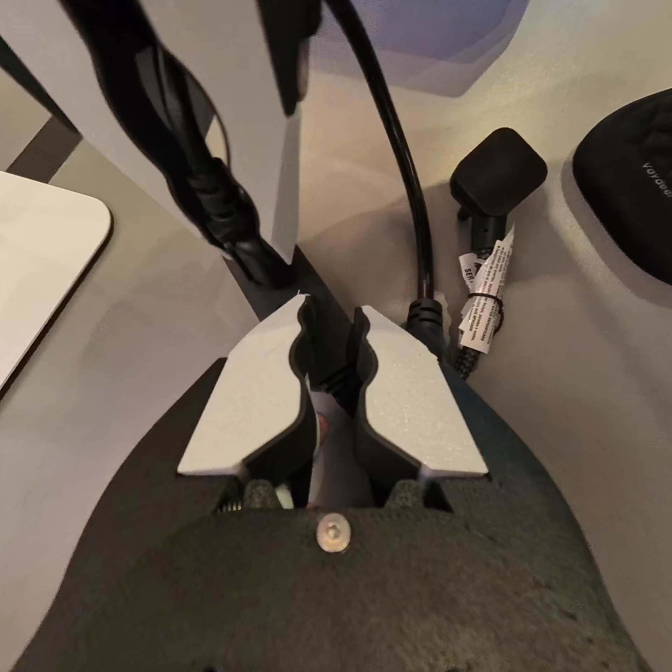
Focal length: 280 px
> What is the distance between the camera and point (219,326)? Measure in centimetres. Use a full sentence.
From the viewpoint of this photo, point (219,326) is 17.0 centimetres away.
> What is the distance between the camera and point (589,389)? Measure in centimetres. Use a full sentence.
From the viewpoint of this photo, point (589,389) is 13.9 centimetres away.
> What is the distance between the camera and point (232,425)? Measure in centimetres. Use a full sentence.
From the viewpoint of this photo, point (232,425) is 7.2 centimetres away.
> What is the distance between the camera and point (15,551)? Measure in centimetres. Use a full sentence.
From the viewpoint of this photo, point (15,551) is 14.2 centimetres away.
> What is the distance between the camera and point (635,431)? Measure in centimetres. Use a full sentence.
From the viewpoint of this photo, point (635,431) is 13.1 centimetres away.
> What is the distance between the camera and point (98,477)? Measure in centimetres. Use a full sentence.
From the viewpoint of this photo, point (98,477) is 14.9 centimetres away.
